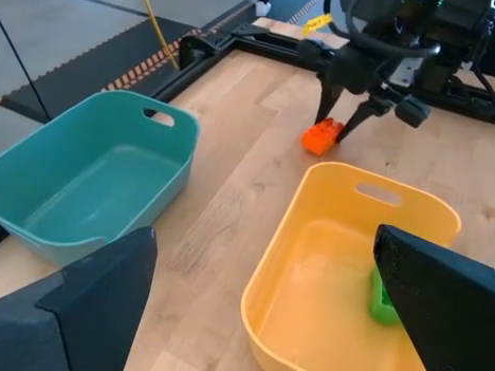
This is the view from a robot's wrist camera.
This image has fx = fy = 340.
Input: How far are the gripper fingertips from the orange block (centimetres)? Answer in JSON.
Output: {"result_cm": 37.3}
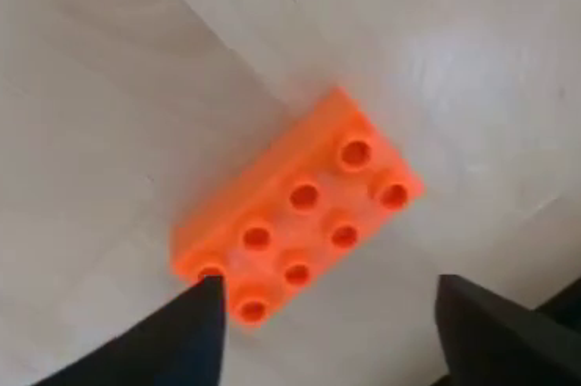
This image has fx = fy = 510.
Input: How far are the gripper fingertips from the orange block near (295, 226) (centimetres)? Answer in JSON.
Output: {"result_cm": 3.6}
